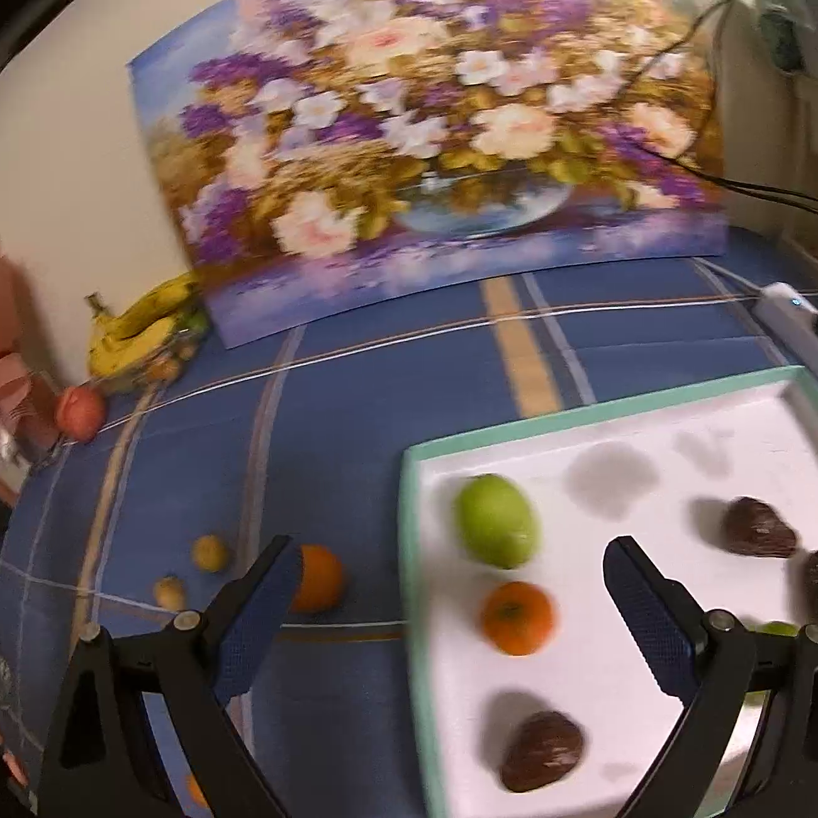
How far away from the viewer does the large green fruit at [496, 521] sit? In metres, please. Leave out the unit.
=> 0.177
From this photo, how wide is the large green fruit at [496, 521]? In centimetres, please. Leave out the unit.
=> 3.6
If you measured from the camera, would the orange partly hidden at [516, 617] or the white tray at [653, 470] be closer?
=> orange partly hidden
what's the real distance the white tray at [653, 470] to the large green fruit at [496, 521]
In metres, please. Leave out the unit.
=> 0.107
